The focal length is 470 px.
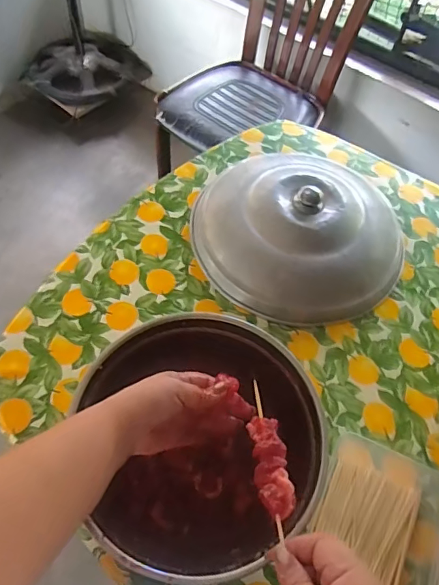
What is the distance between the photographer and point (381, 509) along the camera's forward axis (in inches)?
23.78

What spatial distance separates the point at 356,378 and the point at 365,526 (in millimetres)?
203

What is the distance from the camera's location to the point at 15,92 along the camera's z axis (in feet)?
6.25

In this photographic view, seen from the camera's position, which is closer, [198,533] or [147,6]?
[198,533]

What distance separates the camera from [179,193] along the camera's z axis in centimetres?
86.1

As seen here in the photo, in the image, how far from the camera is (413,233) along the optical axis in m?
0.86

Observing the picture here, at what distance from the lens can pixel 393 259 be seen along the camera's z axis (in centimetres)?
77.8

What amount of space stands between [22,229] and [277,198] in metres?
1.22

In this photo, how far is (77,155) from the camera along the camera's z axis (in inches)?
73.46

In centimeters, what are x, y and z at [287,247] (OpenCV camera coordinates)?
(10.5, -7.0, 73.1)

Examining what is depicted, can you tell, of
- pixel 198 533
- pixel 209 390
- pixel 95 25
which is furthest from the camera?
pixel 95 25

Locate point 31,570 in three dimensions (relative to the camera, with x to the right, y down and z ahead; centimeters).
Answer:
(-14.2, 21.0, 35.9)

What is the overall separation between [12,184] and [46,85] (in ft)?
1.48

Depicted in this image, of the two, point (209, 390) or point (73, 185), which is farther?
point (73, 185)

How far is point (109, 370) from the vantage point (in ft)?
1.80

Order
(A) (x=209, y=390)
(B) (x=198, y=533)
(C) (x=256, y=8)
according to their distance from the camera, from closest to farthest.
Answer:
(A) (x=209, y=390)
(B) (x=198, y=533)
(C) (x=256, y=8)

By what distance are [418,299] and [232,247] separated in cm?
32.3

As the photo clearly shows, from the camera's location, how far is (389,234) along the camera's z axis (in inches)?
31.39

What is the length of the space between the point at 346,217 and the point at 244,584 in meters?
0.53

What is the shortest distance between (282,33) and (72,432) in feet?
4.79

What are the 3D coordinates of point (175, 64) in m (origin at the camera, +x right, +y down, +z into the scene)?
(-0.188, -0.969, 1.983)

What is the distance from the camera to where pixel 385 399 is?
2.295ft

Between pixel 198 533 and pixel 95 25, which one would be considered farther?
pixel 95 25
